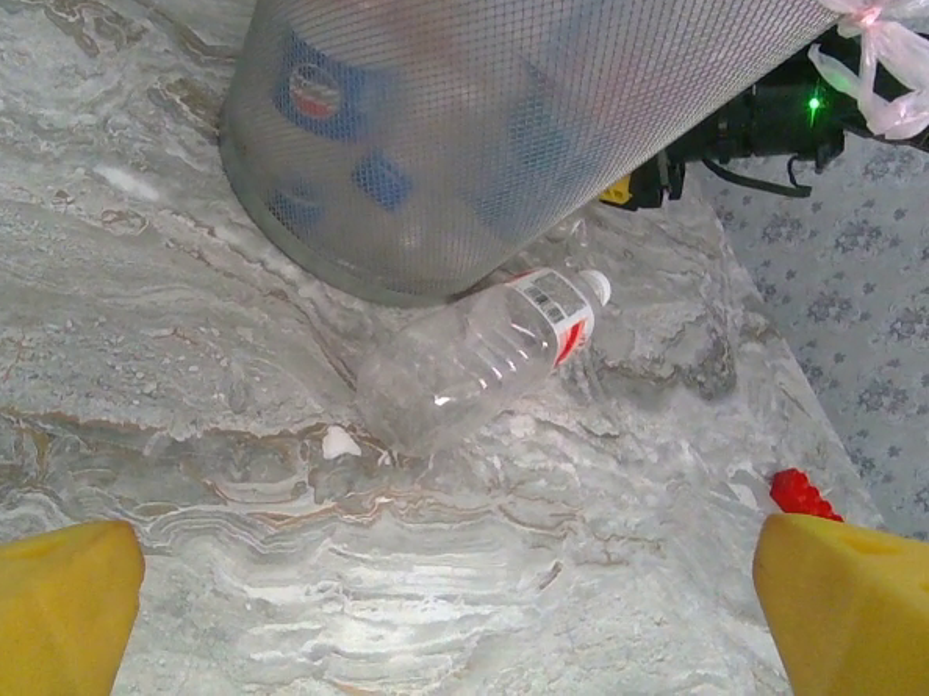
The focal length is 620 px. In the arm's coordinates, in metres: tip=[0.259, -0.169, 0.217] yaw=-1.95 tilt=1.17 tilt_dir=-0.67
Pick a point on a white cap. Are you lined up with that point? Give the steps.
White cap: pixel (596, 280)
Spot straight below the gripper: (152, 678)
Offset right in the image ≈ 0.235 m
Offset up in the image ≈ 0.268 m
Image right, in the arm's axes = (cos(yaw), sin(yaw)) = (cos(-1.95), sin(-1.95)) = (-0.370, -0.929)
Image up, in the arm's axes = (-sin(yaw), cos(yaw)) = (0.929, -0.370)
Move = offset right × image right + offset up × image up = 0.235 × (-0.370, -0.929) + 0.268 × (0.929, -0.370) = (0.162, -0.317) m
Goal = tip + move = (0.259, -0.169) + (0.162, -0.317) = (0.421, -0.486) m
Distance to move = √(0.162² + (-0.317)²) = 0.356 m
Lined up (within 0.02 m)? 0.356 ≥ 0.02, so no
